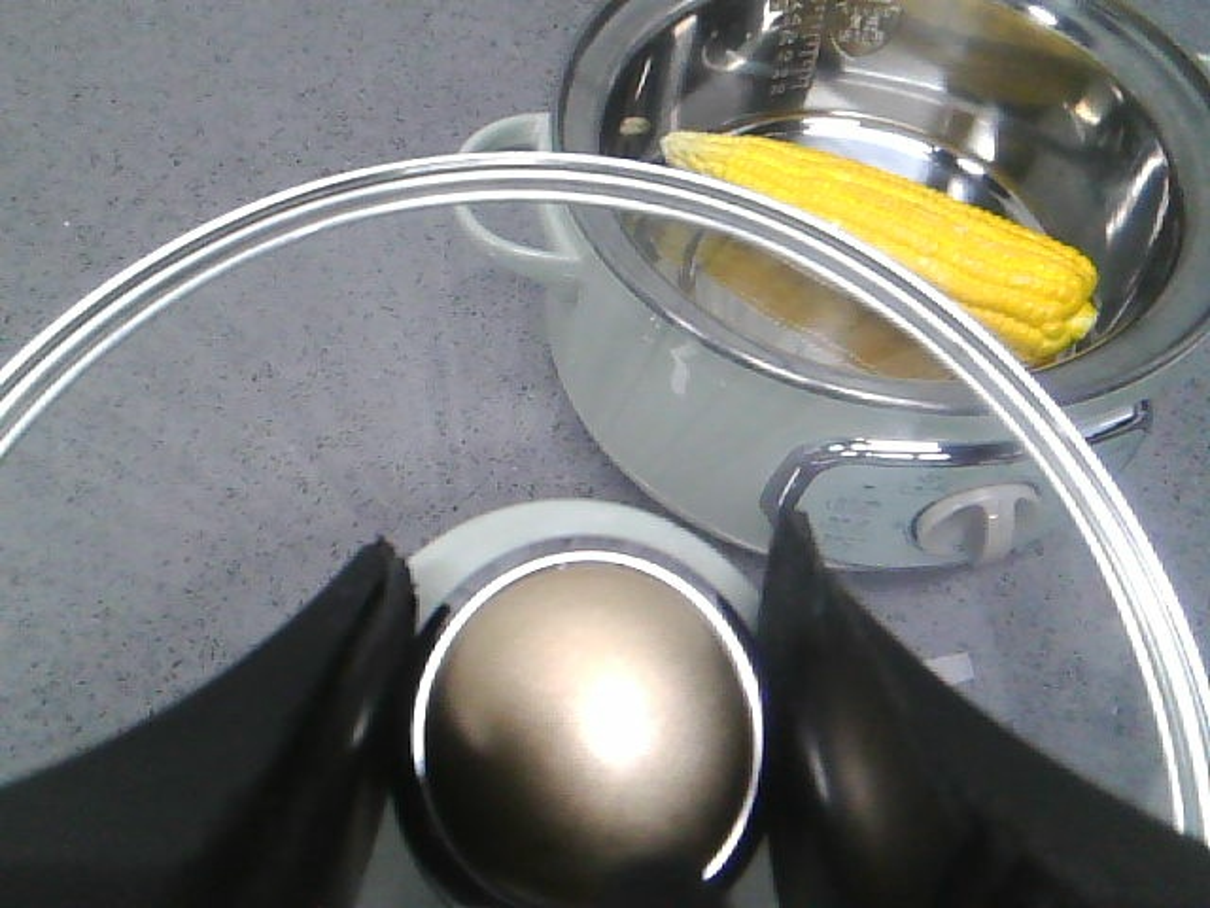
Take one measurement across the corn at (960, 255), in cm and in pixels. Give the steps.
Real size ~ 15.3 cm
Edge pixels: (747, 136), (1090, 328)
Size in the image = sqrt((1090 - 747)**2 + (328 - 136)**2) = 393 px
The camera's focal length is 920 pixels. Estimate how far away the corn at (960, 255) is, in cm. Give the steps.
Distance = focal length * real size / size in the image = 920 * 15.3 / 393 = 35.8 cm
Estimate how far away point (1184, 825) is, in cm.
14.9
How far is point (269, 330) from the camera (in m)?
0.441
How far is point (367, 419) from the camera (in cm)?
41.5
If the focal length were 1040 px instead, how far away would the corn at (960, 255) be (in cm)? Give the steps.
Distance = focal length * real size / size in the image = 1040 * 15.3 / 393 = 40.5 cm
